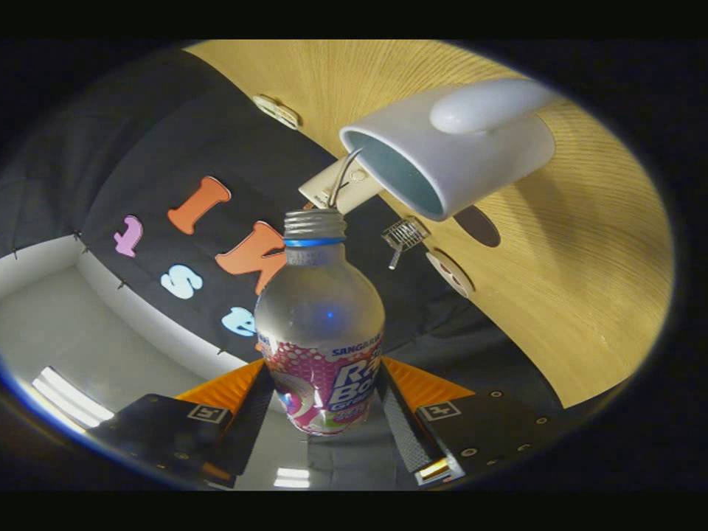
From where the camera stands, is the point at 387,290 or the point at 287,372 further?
the point at 387,290

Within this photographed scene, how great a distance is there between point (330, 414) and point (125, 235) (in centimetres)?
120.9

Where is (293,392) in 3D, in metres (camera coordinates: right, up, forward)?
(-0.029, -0.077, 0.107)

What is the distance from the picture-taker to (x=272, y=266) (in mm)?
982

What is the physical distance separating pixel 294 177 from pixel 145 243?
2.444ft

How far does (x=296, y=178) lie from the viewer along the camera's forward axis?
81.7 cm

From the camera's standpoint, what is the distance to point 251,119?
0.651 meters

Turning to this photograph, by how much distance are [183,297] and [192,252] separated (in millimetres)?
300

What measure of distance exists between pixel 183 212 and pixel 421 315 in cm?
133.8

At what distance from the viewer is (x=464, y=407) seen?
73 mm

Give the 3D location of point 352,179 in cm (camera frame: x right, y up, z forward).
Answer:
(0.2, 22.0, 51.1)

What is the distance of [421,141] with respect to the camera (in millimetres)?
100

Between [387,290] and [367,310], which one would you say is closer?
[367,310]

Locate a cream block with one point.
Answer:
(333, 186)

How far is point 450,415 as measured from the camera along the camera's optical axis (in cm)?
6.9

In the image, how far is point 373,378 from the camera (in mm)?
122

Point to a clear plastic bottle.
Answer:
(318,324)

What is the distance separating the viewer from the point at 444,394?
9.6 centimetres

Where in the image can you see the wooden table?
(575, 295)

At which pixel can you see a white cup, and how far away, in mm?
[446,155], 99 mm

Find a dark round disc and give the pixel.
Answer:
[478, 226]

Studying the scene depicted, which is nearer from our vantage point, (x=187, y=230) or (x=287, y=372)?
(x=287, y=372)
